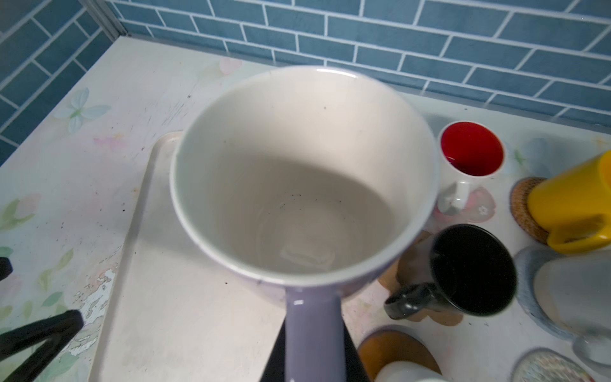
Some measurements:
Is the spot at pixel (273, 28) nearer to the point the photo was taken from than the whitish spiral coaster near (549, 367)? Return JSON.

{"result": false}

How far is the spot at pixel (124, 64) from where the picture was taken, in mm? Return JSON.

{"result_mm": 513}

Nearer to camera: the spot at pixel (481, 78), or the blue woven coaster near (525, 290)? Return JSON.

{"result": "blue woven coaster near (525, 290)"}

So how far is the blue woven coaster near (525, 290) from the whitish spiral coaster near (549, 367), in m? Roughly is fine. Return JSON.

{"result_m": 0.08}

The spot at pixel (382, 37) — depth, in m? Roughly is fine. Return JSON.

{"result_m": 0.40}

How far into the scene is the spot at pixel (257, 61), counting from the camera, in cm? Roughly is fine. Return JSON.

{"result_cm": 50}

